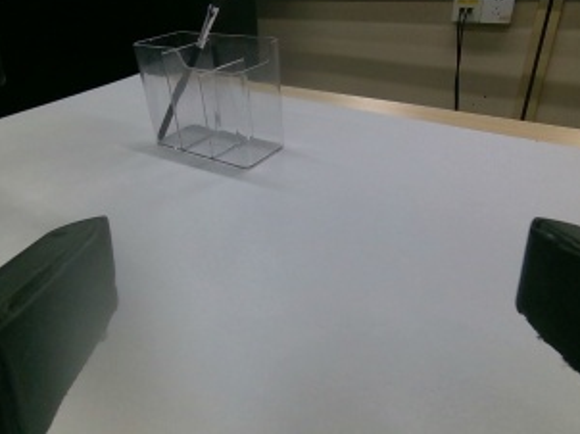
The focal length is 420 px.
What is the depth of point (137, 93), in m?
0.60
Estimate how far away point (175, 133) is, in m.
0.40
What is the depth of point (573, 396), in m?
0.17
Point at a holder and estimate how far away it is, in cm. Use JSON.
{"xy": [212, 85], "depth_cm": 34.2}
